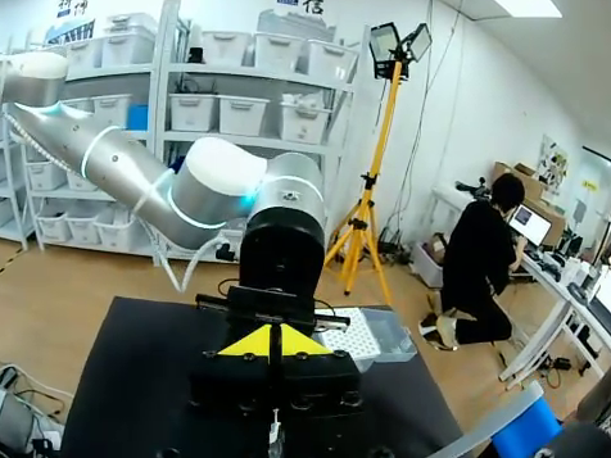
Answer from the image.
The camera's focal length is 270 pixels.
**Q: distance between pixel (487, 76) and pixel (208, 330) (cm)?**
Somewhere around 326.0cm.

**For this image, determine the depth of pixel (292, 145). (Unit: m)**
About 1.557m from the camera.

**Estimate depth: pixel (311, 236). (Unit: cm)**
Approximately 19.9cm.

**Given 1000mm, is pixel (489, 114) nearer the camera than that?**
No

